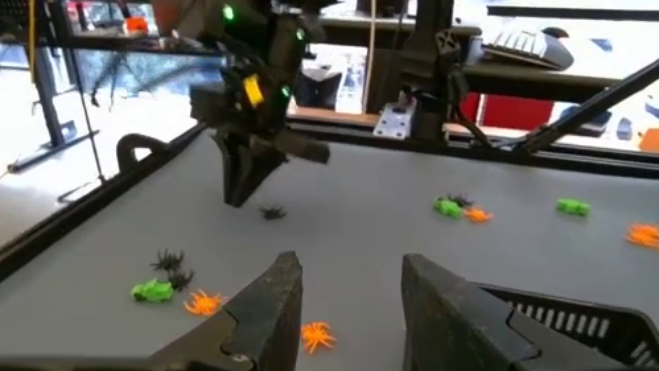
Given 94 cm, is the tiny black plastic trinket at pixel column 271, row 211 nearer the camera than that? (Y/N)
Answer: Y
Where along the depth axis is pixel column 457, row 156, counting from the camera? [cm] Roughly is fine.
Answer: That's 67 cm.
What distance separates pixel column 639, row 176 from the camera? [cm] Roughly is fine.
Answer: That's 63 cm.
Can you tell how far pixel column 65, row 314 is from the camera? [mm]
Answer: It's 335 mm away.
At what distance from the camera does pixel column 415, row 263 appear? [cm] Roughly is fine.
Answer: It's 10 cm away.
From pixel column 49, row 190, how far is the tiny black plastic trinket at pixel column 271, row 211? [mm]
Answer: Around 2204 mm.
